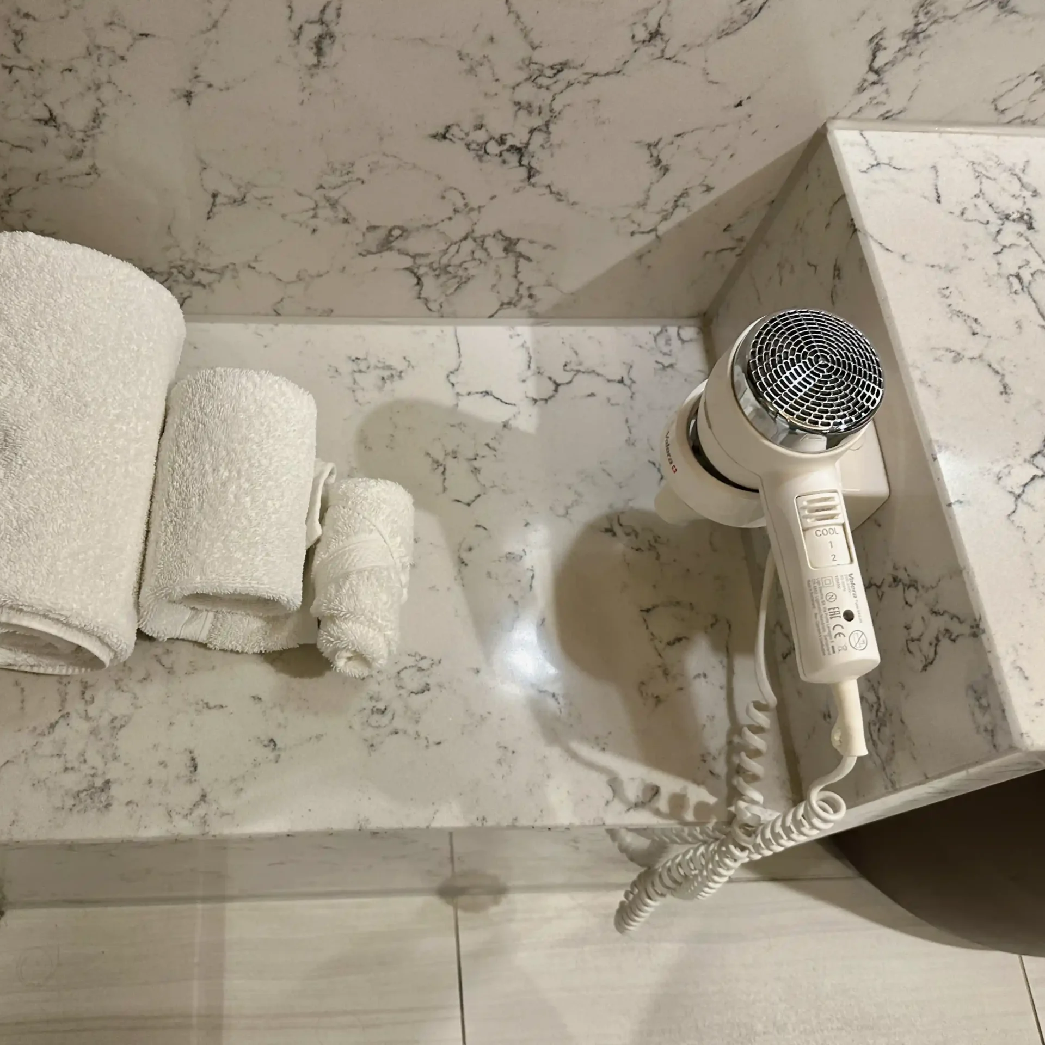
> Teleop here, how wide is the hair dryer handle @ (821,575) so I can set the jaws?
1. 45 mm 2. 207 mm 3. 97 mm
1.
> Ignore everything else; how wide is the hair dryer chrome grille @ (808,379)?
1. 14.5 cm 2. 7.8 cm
2.
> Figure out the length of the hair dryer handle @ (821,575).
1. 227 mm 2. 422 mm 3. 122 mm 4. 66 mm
3.
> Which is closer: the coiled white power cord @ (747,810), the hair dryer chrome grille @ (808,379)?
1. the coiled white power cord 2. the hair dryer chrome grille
2.
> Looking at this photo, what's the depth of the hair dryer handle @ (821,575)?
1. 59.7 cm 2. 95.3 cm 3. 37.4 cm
1.
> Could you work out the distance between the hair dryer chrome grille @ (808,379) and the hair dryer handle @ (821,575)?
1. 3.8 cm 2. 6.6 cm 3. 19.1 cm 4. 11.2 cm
4.
